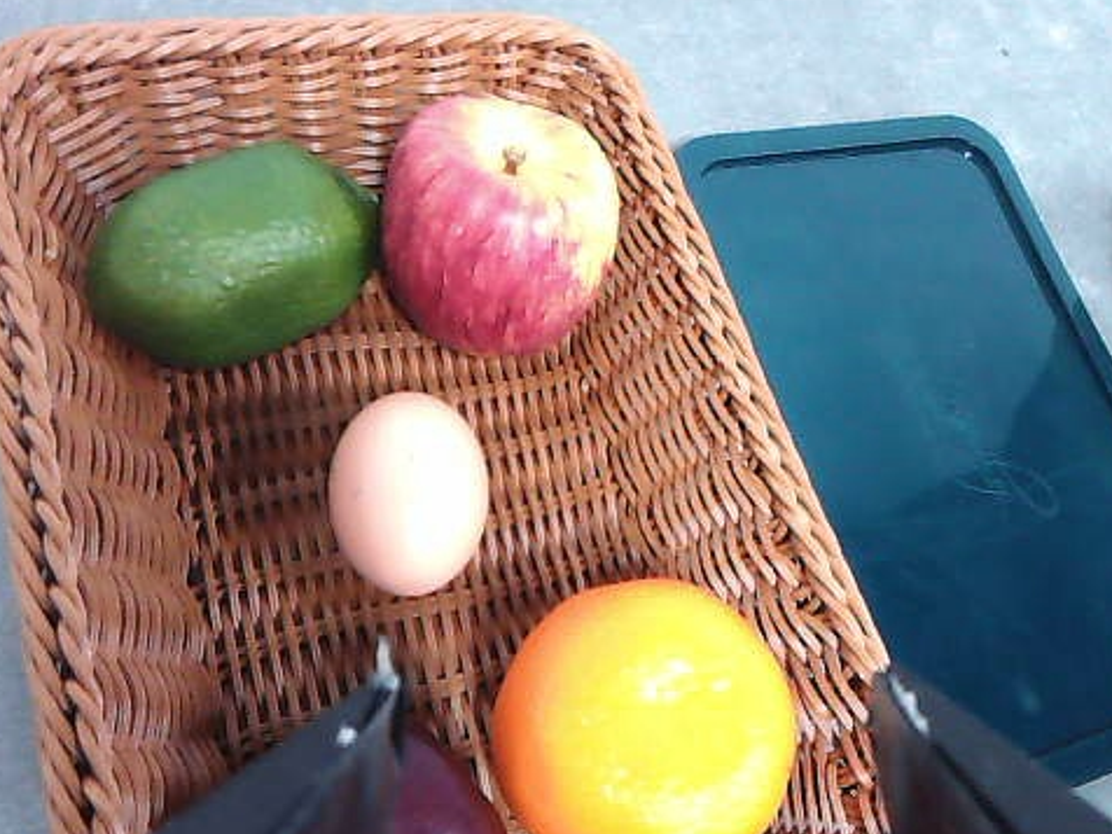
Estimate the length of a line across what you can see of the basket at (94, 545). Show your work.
Actual span ≈ 19.8 cm
Opposite edges: (16, 579), (799, 460)
Apparent span = sqrt((799 - 16)^2 + (579 - 460)^2) = 792 px
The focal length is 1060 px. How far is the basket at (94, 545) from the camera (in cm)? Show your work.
Depth = focal length * actual span / apparent span = 1060 * 19.8 / 792 = 26.5 cm
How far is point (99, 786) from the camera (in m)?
0.222
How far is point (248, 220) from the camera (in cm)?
28.7
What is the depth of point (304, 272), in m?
0.298
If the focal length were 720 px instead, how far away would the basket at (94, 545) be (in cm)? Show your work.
Depth = focal length * actual span / apparent span = 720 * 19.8 / 792 = 18.0 cm
